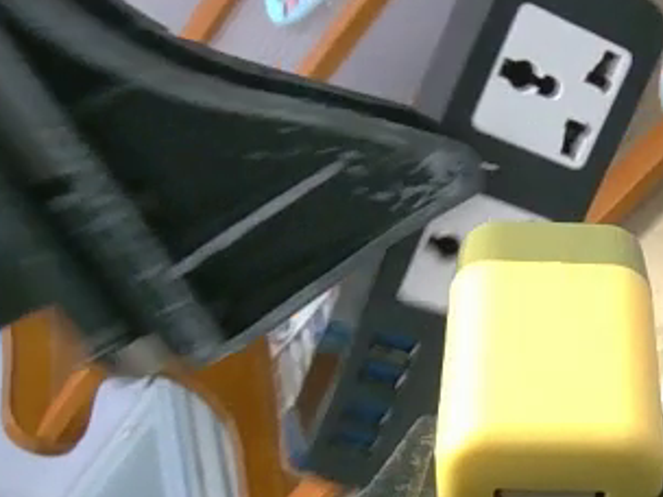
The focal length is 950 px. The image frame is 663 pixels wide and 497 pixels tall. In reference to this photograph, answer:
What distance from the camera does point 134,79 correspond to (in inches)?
8.45

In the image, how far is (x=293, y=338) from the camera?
604 millimetres

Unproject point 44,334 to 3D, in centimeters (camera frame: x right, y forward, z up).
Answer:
(-15.2, 56.7, -4.9)

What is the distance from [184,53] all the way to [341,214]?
0.06m

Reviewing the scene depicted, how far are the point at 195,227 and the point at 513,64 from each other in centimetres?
8.7

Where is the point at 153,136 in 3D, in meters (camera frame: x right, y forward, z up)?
(-0.036, 0.221, 0.024)

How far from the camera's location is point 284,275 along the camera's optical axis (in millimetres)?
238

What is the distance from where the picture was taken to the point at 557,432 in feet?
0.33

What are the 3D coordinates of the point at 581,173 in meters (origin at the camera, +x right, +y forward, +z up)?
(0.065, 0.244, 0.020)

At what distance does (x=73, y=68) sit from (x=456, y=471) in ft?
0.46

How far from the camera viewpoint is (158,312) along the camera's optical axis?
0.22m

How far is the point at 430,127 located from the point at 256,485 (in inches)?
15.21

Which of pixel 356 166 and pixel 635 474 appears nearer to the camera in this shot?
pixel 635 474

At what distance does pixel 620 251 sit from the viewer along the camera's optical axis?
4.71 inches

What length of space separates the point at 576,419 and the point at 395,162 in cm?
13.8

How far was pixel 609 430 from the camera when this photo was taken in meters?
0.10

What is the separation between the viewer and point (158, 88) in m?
0.22

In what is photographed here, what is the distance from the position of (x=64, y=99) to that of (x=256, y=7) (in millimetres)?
291

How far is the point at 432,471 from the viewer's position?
11.3cm
